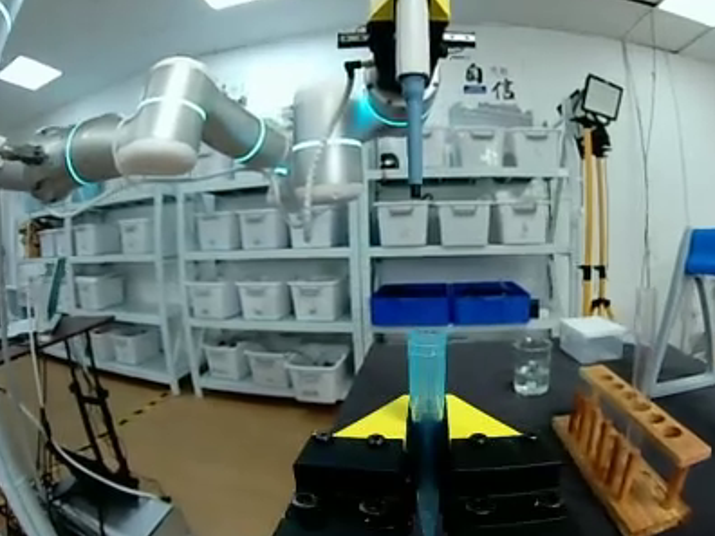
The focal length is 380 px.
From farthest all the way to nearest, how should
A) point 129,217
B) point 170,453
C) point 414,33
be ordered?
point 129,217, point 170,453, point 414,33

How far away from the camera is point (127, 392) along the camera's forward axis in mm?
2345

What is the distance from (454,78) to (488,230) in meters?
1.26

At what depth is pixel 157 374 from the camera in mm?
2423

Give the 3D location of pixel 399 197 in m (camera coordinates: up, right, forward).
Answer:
(0.453, 0.267, 2.413)

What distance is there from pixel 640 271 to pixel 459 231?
1.56m

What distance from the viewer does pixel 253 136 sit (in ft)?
2.32

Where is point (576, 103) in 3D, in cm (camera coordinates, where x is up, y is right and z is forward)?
(84.0, 106.8, 155.4)

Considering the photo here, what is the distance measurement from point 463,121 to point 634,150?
1329 millimetres

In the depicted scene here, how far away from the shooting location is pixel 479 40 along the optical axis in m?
2.33

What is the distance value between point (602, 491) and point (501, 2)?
9.060 ft

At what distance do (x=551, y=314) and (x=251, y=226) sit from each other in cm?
184.9

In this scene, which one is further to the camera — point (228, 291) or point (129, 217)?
point (129, 217)

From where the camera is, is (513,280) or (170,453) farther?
(513,280)

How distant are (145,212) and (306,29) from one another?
6.363 feet

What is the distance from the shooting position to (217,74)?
273.7 cm

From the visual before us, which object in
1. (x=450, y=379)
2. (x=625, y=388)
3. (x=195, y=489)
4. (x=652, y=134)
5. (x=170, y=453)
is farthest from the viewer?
(x=652, y=134)

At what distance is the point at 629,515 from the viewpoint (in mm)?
214

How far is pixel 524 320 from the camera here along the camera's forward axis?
185.9 centimetres

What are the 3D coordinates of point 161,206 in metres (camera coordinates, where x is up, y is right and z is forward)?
(0.394, -1.336, 2.304)

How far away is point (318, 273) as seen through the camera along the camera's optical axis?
2.59 meters

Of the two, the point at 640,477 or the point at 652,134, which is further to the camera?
the point at 652,134

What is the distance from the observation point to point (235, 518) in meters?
1.19
